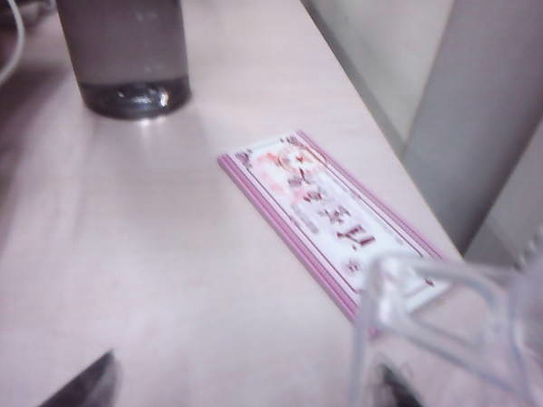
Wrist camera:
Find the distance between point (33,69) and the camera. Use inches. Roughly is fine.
About 12 in.
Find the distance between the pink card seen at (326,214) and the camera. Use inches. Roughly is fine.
About 8 in.
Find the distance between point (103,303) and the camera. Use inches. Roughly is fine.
About 7 in.
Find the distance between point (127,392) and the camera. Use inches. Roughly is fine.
About 6 in.
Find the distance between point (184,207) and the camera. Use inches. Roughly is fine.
About 8 in.
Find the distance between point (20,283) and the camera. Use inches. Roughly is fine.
About 7 in.
